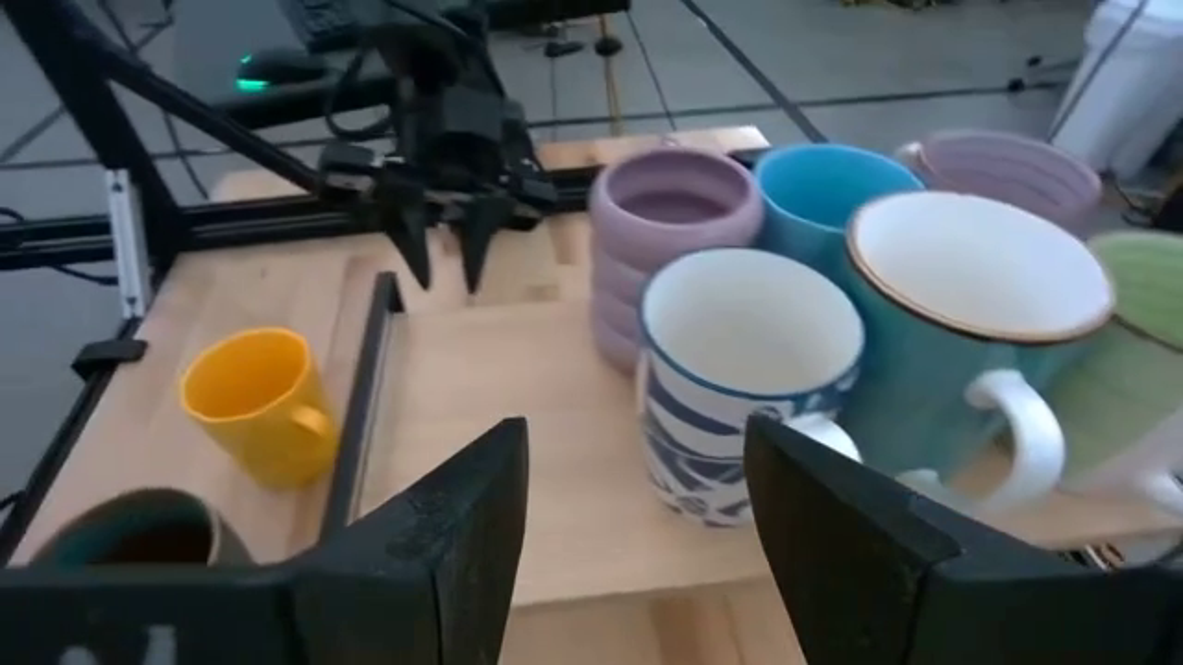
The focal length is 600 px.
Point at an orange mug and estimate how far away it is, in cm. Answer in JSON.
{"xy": [252, 394], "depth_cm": 45.6}
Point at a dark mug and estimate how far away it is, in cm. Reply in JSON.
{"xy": [150, 527], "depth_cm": 34.5}
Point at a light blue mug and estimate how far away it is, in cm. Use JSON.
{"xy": [823, 178], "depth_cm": 34.2}
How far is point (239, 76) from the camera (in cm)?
85.1
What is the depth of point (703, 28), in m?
3.470
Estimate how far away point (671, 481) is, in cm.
25.7
